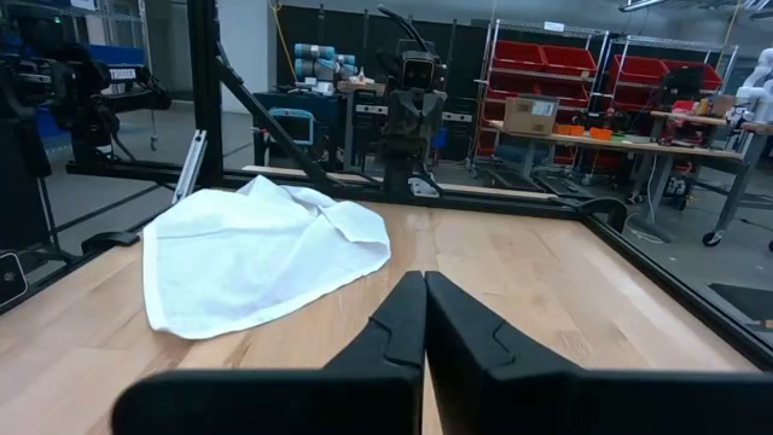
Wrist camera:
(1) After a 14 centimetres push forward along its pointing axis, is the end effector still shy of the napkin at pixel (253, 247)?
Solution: yes
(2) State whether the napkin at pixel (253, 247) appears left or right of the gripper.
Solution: left
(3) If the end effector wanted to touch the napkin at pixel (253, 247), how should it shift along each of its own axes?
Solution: left: 17.0 centimetres, down: 14.0 centimetres, forward: 33.0 centimetres
